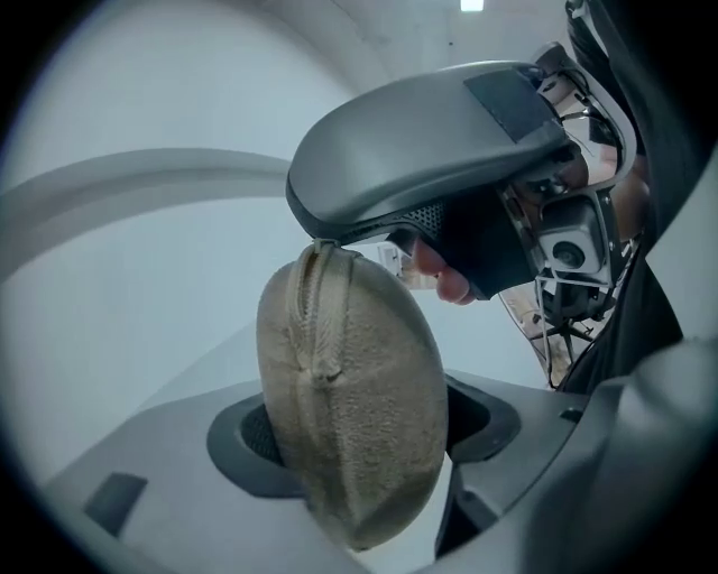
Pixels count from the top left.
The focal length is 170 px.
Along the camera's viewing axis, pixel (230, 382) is 36.0 cm out.
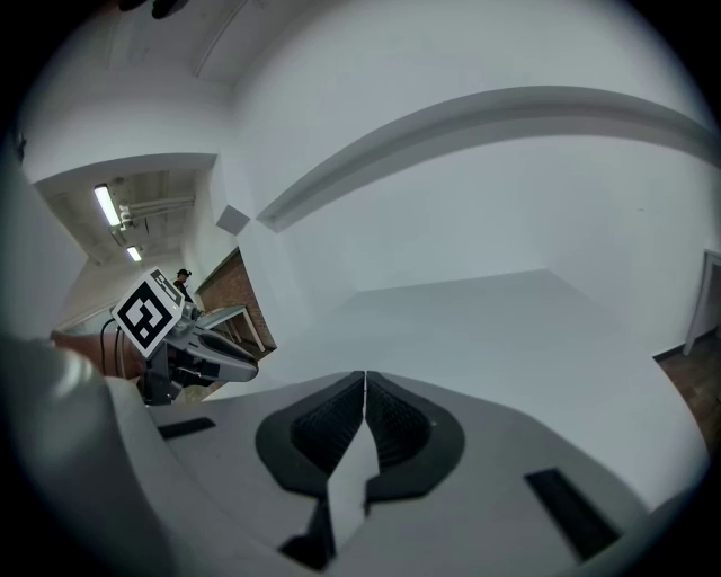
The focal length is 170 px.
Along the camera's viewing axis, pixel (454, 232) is 69.9 cm out.
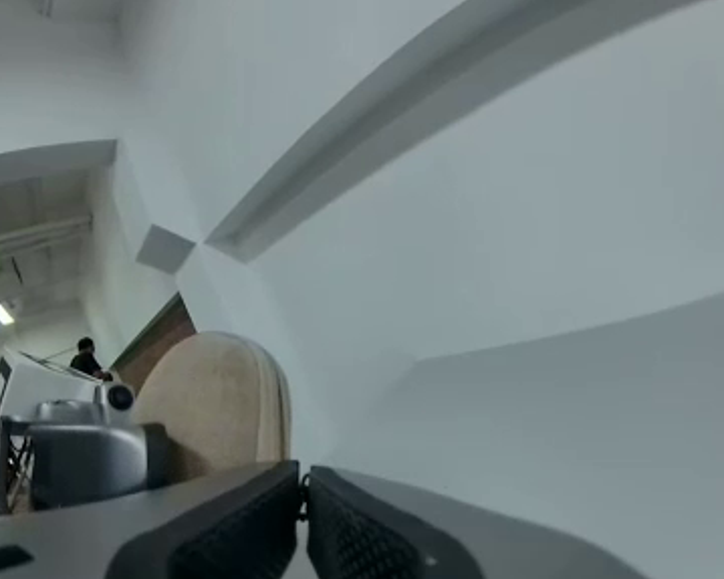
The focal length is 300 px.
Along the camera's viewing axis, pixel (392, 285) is 95.4 cm out.
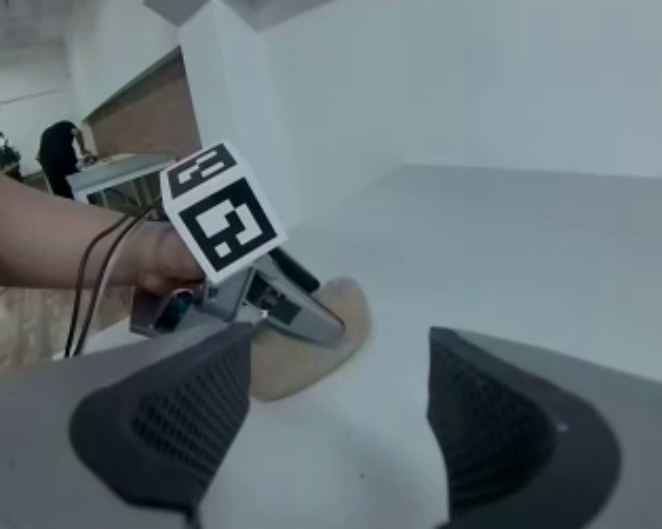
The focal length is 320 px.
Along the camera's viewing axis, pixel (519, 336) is 34.0 cm out.
